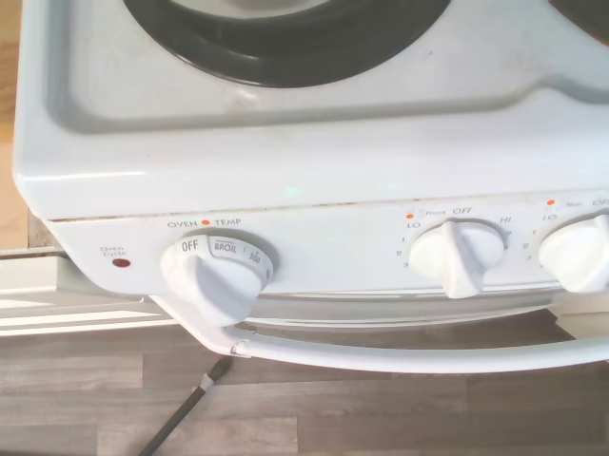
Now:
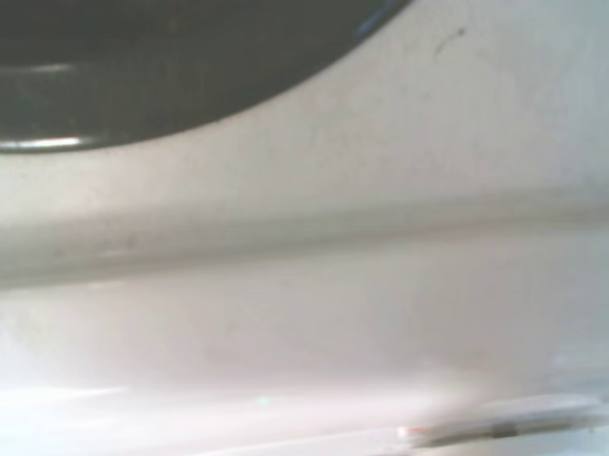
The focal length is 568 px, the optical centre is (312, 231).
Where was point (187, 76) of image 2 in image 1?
[335, 63]
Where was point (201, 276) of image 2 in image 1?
[339, 123]
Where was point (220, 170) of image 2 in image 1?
[343, 96]
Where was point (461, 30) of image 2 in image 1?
[431, 53]
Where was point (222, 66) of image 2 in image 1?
[347, 60]
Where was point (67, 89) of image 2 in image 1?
[293, 66]
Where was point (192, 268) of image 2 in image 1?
[336, 121]
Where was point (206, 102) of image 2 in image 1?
[340, 72]
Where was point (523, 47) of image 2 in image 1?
[452, 59]
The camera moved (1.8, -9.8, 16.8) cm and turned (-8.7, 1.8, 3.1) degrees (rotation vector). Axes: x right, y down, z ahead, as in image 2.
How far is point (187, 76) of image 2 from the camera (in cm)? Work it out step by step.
Match in image 1: (335, 63)
Lens distortion: small
With the camera's turn undone = (335, 63) rotated by (8.7, -1.8, -3.1) degrees = (306, -36)
Parallax in x = 306 − 187 = 119 px
Pixels from centre = 306 − 312 = -6 px
Depth = (focal length × move right − pixels from centre × move ahead) ÷ parallax = (568 × 1.8 − (-6) × 16.8) ÷ 119 = (1022.4 − (-100.8)) ÷ 119 = 1123.2 ÷ 119 = 9.4 cm
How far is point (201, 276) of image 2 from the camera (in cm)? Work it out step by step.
Match in image 1: (339, 123)
Lens distortion: small
With the camera's turn undone = (339, 123) rotated by (8.7, -1.8, -3.1) degrees = (313, 30)
Parallax in y = 30 − 276 = -246 px
Pixels from centre = 30 − 231 = -201 px
Depth = (focal length × move down − pixels from centre × move ahead) ÷ parallax = (568 × (-9.8) − (-201) × 16.8) ÷ (-246) = (-5566.4 − (-3376.8)) ÷ (-246) = -2189.6 ÷ (-246) = 8.9 cm
